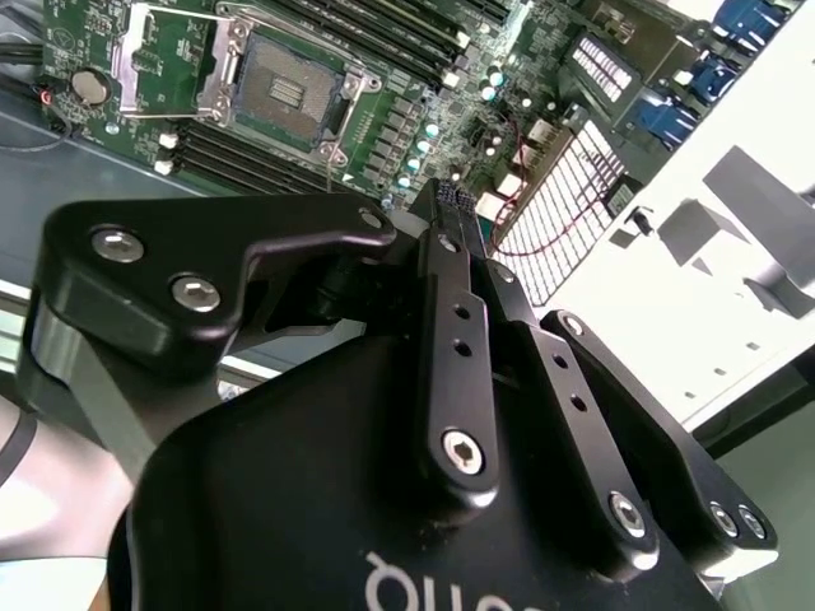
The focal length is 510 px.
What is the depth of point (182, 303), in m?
0.07
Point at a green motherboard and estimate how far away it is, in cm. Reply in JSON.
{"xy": [375, 98], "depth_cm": 31.7}
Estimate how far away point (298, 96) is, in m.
0.32
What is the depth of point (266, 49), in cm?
29.8
